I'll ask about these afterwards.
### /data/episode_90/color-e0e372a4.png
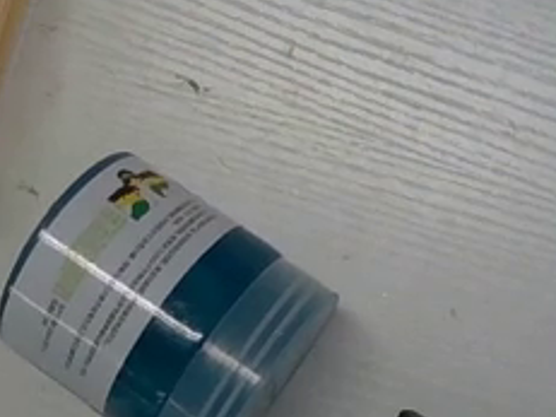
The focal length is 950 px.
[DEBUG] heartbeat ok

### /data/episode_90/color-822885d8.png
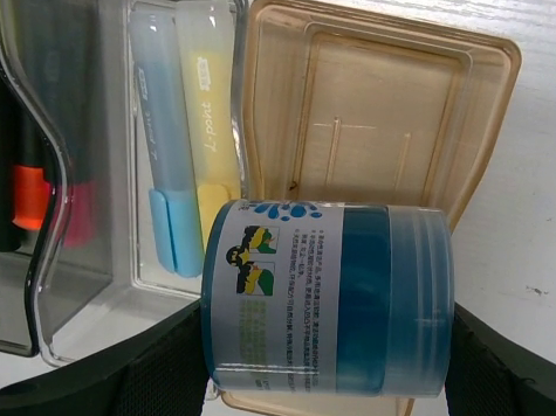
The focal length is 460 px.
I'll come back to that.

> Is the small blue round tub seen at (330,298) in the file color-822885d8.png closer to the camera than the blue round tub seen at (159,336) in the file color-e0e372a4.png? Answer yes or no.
Yes.
